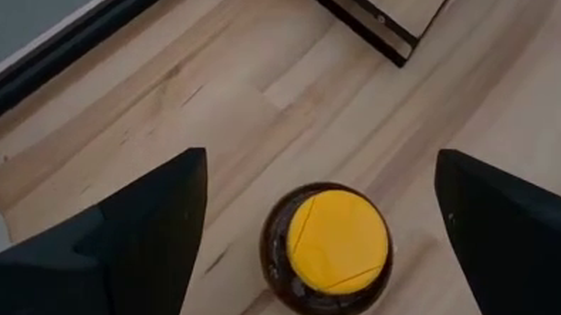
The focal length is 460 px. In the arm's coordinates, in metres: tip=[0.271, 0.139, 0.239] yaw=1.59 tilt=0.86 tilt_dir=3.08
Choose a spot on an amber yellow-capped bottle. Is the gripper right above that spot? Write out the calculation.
Amber yellow-capped bottle: pixel (325, 251)
Going straight down, the gripper lands at: (287, 258)
Error right in the picture ≈ 0.017 m
Error up in the picture ≈ 0.004 m
Picture right, in the arm's axes = (cos(yaw), sin(yaw)) = (cos(1.59), sin(1.59)) = (-0.019, 1.000)
Picture up, in the arm's axes = (-sin(yaw), cos(yaw)) = (-1.000, -0.019)
Move = error right · picture right + error up · picture up = 0.017 · (-0.019, 1.000) + 0.004 · (-1.000, -0.019) = (-0.004, 0.017) m
Target = tip + move = (0.271, 0.139) + (-0.004, 0.017) = (0.267, 0.156) m
Distance to move = √((-0.004)² + 0.017²) = 0.017 m
Lined up (within 0.02 m)? 0.017 < 0.02, so yes
